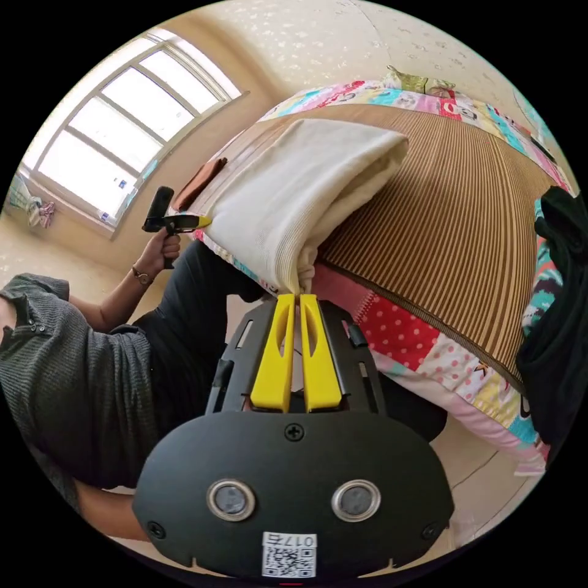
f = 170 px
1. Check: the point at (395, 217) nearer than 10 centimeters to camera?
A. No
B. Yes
A. No
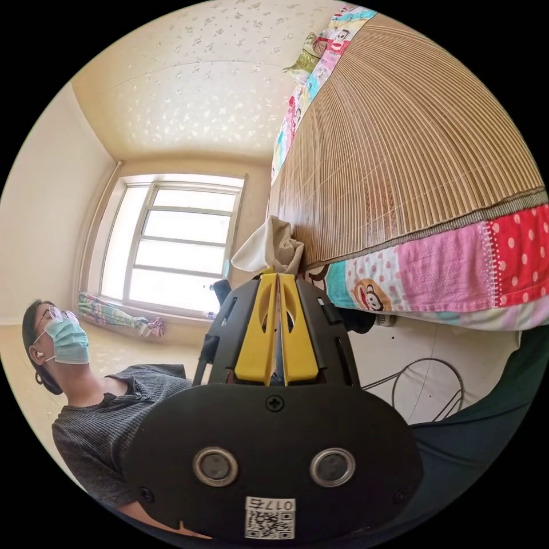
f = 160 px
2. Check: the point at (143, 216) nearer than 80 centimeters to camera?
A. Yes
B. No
B. No
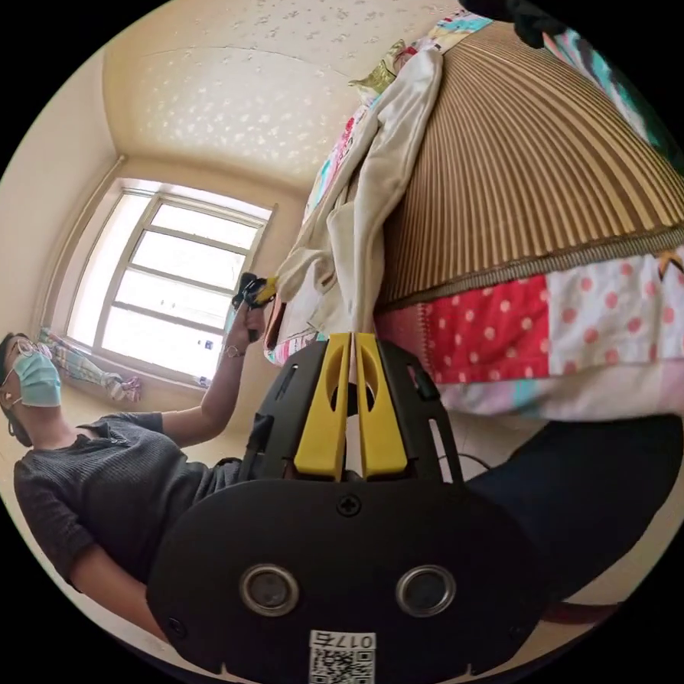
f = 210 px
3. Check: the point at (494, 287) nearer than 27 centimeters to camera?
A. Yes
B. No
A. Yes
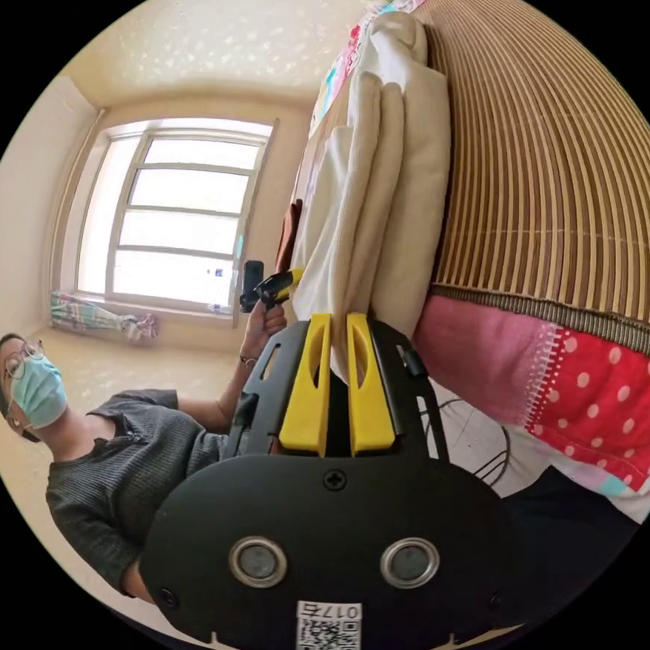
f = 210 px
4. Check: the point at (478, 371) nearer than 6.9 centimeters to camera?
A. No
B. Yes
A. No
